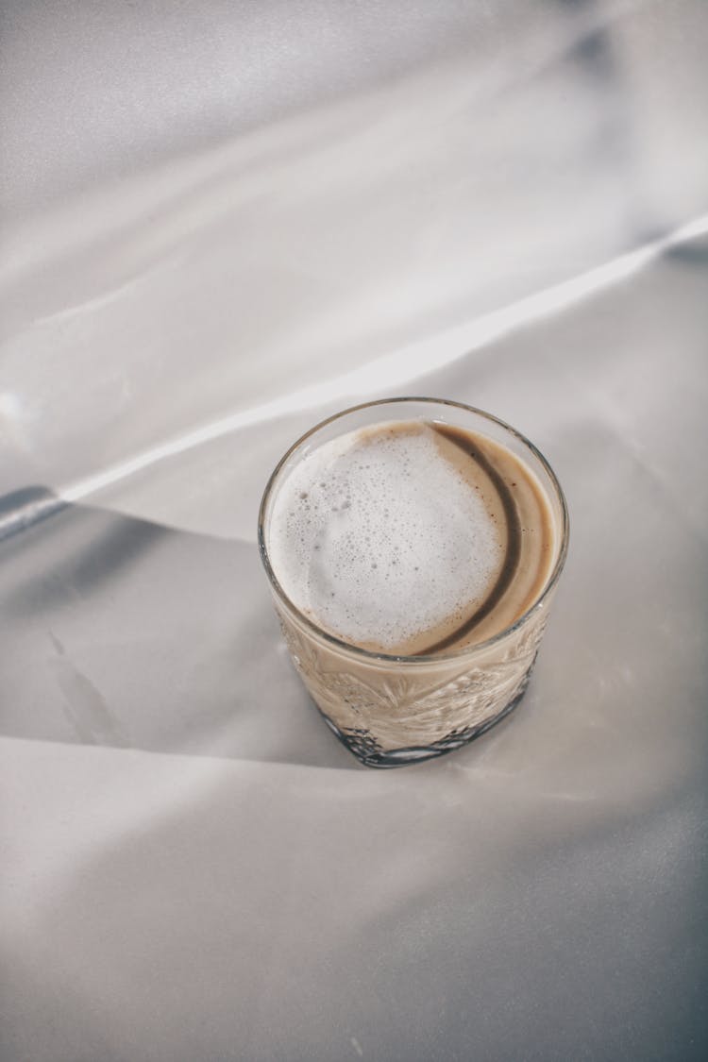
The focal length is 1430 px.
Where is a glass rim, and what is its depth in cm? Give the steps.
Position in the image: (419, 656)
Edges: (258, 546), (568, 537)
Size in the image = sqrt((568 - 258)^2 + (546 - 537)^2) = 310 px
Physical size ≈ 8.3 cm
Depth = focal length * physical size / size in the image = 1430 * 8.3 / 310 = 38.3 cm
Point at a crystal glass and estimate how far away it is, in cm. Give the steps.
Position in the image: (414, 685)
Edges: (404, 762), (433, 398)
Size in the image = sqrt((433 - 404)^2 + (762 - 398)^2) = 365 px
Physical size ≈ 10.5 cm
Depth = focal length * physical size / size in the image = 1430 * 10.5 / 365 = 41.1 cm
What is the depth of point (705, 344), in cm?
57.1
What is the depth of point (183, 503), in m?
0.53
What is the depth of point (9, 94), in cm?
49.0
